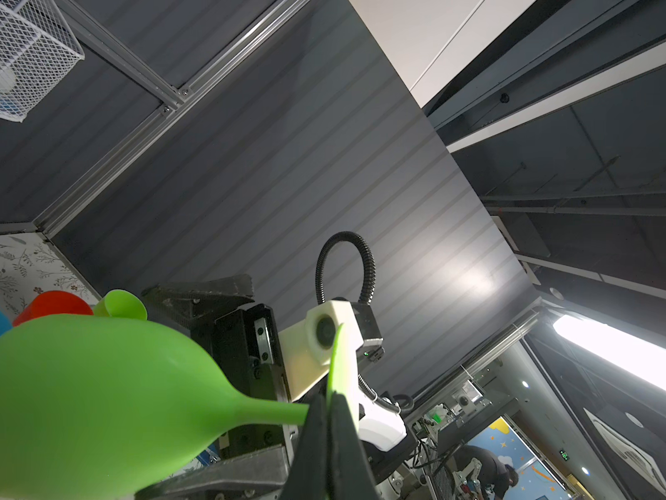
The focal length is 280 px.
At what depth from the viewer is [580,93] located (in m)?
1.524

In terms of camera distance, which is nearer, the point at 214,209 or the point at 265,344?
the point at 265,344

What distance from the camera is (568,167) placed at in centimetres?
276.3

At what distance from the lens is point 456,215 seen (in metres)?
0.780

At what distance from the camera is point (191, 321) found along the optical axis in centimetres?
22.0

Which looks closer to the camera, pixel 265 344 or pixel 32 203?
pixel 265 344

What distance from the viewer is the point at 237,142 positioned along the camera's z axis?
0.722 m

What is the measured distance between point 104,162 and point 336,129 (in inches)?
23.17

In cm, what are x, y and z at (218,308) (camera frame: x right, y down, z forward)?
(-9.1, 4.3, 22.1)

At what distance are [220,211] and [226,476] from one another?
67.4 cm

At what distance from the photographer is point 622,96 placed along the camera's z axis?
6.902 feet

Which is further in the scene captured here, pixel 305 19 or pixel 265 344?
pixel 305 19

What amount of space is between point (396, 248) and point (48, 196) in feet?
2.876

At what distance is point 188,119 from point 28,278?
1.555 ft

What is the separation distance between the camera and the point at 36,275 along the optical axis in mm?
587

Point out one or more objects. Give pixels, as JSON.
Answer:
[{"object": "smooth green wine glass", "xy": [78, 402]}]

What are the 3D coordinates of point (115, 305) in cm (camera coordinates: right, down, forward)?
(-42.5, 10.1, 53.5)

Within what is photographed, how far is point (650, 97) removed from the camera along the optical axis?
1.965 metres
